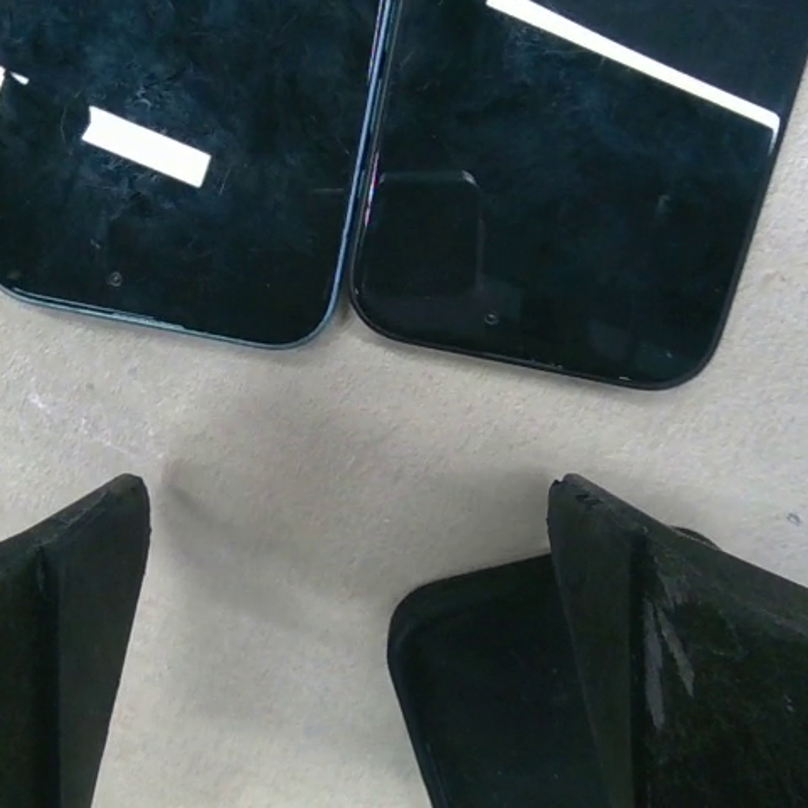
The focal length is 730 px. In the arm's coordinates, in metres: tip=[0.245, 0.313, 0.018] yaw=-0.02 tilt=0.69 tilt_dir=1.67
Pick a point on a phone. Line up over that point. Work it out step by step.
Phone: at (598, 105)
Where the gripper would land: (353, 479)
Gap right in the picture ≈ 0.045 m
Gap up in the picture ≈ 0.073 m
Picture right, in the arm's axes = (cos(yaw), sin(yaw)) = (cos(-0.02), sin(-0.02)) = (1.000, -0.020)
Picture up, in the arm's axes = (-sin(yaw), cos(yaw)) = (0.020, 1.000)
Move = gap right * picture right + gap up * picture up = 0.045 * (1.000, -0.020) + 0.073 * (0.020, 1.000) = (0.046, 0.072) m
Target = tip + move = (0.245, 0.313) + (0.046, 0.072) = (0.291, 0.385) m
Length of the move = sqrt(0.046^2 + 0.072^2) = 0.085 m
Lined up already (within 0.02 m)? 0.085 >= 0.02, so no
